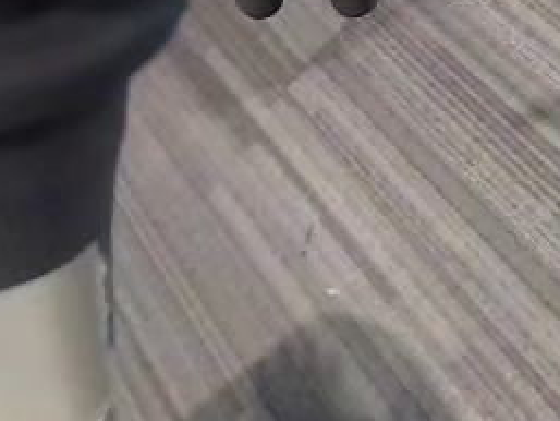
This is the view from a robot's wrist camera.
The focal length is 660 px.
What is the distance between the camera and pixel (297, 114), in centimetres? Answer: 73.1 cm
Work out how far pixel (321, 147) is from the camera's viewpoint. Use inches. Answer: 28.0 in
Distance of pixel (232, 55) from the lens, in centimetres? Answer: 78.6 cm
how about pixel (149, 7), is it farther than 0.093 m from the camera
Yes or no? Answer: No
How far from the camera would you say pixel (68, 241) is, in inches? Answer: 2.5 in
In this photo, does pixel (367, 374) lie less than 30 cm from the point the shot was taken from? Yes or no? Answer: No
